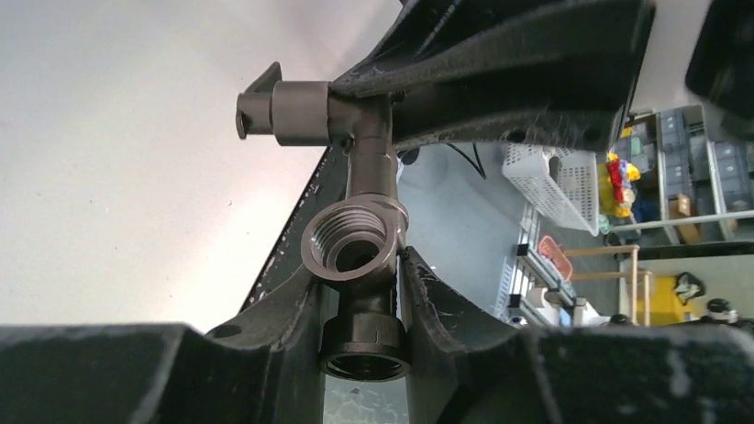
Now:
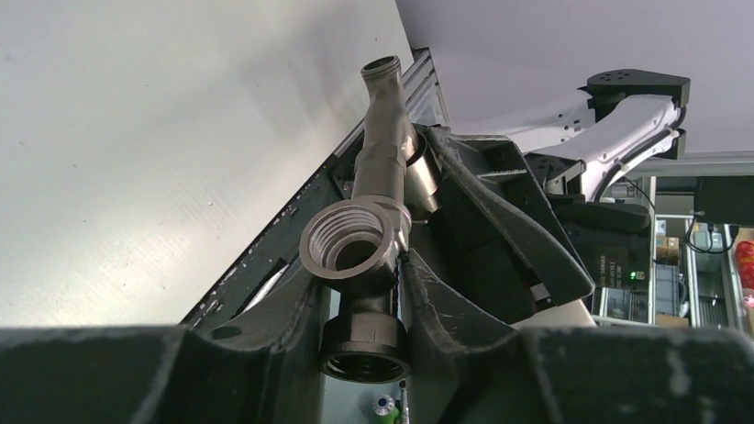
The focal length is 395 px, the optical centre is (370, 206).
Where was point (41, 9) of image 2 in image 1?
[13, 69]
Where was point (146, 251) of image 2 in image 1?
[181, 260]
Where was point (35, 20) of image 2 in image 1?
[11, 81]
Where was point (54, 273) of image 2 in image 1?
[103, 299]
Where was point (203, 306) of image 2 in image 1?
[252, 298]
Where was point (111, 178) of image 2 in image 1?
[126, 203]
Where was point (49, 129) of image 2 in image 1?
[57, 174]
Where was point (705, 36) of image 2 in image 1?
out of view
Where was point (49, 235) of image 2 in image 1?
[87, 267]
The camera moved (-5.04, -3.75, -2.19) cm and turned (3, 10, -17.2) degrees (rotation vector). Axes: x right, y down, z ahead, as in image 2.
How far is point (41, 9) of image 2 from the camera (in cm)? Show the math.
Match in image 1: (13, 69)
Lens distortion: small
Corrected for the turn = (13, 69) rotated by (-3, -10, 17.2) degrees = (-55, -57)
Parallax in x = -55 - 41 = -96 px
Pixels from centre = -55 - 370 = -425 px
Depth = (focal length × move right - pixels from centre × move ahead) / parallax = (395 × (-5.04) - (-425) × (-2.19)) / (-96) = (-1990.8 - 930.75) / (-96) = -2921.55 / (-96) = 30.4 cm
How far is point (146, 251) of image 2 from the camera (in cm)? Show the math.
Match in image 1: (181, 260)
Lens distortion: small
Corrected for the turn = (181, 260) rotated by (-3, -10, 17.2) degrees = (75, 212)
Parallax in x = 75 - 146 = -71 px
Pixels from centre = 75 - 370 = -295 px
Depth = (focal length × move right - pixels from centre × move ahead) / parallax = (395 × (-5.04) - (-295) × (-2.19)) / (-71) = (-1990.8 - 646.05) / (-71) = -2636.85 / (-71) = 37.1 cm
